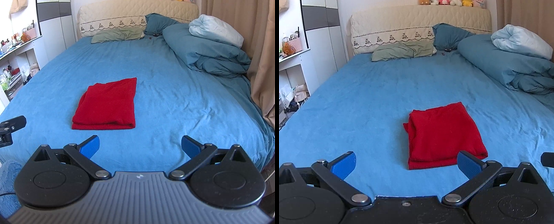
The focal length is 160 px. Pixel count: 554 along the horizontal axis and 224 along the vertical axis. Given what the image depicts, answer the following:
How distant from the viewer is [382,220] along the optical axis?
0.152 feet

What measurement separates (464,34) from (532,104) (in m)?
1.317

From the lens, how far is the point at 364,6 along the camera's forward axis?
1677mm

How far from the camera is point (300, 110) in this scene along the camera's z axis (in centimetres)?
69.5

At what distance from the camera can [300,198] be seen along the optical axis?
0.047 m

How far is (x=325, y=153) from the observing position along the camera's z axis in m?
0.438

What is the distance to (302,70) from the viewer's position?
102.8 centimetres

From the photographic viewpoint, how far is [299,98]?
106.1cm

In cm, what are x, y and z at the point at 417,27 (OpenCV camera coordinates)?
(2.9, -101.5, 169.7)

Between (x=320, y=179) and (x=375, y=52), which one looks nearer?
(x=320, y=179)

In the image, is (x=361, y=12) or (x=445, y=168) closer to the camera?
(x=445, y=168)

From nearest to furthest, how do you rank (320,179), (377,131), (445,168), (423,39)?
1. (320,179)
2. (445,168)
3. (377,131)
4. (423,39)

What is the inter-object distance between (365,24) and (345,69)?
772mm

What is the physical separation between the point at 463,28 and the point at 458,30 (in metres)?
0.163

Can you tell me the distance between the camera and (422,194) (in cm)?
32.0

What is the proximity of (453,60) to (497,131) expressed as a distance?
951 mm

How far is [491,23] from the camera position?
1685mm

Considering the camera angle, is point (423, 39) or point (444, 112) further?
point (423, 39)

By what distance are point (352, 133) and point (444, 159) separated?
0.335 metres

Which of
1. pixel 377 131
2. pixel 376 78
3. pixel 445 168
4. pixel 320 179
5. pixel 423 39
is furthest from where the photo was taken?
pixel 423 39

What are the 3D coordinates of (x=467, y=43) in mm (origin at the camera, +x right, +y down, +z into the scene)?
(455, -605, 1255)

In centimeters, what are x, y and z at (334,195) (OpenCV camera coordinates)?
(-3.6, 3.7, 5.6)

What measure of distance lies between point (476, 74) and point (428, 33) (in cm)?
106.1
